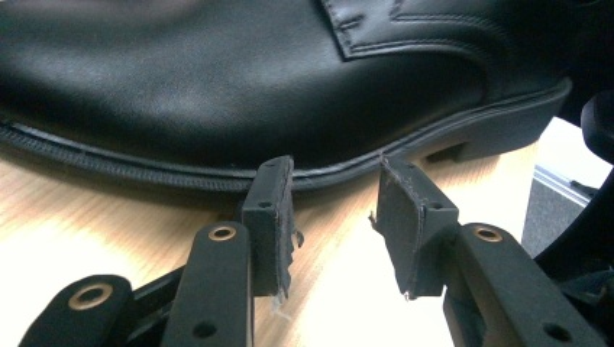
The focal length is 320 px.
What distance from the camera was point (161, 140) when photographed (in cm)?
12.6

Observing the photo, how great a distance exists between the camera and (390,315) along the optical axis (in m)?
0.14

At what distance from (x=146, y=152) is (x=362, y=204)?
0.351 feet

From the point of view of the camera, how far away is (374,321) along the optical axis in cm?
13.7

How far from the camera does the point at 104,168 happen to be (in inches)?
5.03

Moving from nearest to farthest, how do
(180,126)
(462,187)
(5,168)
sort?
1. (180,126)
2. (5,168)
3. (462,187)

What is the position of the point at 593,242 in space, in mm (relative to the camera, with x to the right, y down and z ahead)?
(279, 67, 304)

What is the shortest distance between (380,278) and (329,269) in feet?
0.08

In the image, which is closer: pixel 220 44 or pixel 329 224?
pixel 220 44

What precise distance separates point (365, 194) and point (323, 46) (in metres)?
0.08

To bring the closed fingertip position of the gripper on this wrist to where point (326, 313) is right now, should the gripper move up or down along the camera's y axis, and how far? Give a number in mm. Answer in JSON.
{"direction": "down", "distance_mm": 53}

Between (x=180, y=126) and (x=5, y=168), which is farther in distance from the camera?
(x=5, y=168)

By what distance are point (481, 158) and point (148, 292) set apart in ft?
0.62

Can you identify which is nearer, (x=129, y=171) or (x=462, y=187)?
(x=129, y=171)

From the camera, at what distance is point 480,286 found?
60 mm

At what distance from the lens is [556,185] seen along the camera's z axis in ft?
3.38

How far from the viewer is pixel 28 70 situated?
0.12 m

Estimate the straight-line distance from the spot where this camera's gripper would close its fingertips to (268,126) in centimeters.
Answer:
4.1

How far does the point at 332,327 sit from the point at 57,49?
16.4cm

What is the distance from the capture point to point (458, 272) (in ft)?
0.24

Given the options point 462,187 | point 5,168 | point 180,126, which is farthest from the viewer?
point 462,187

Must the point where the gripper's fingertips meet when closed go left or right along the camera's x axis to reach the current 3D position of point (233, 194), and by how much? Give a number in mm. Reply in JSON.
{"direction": "left", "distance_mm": 38}

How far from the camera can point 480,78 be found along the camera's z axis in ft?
0.49

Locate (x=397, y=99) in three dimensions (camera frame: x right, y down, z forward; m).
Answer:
(0.041, -0.034, 0.141)

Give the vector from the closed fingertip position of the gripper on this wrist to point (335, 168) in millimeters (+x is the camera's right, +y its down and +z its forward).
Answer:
(3, -10, 28)

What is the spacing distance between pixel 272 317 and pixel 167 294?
0.08 metres

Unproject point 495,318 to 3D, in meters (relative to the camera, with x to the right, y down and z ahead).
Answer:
(0.033, 0.025, 0.054)
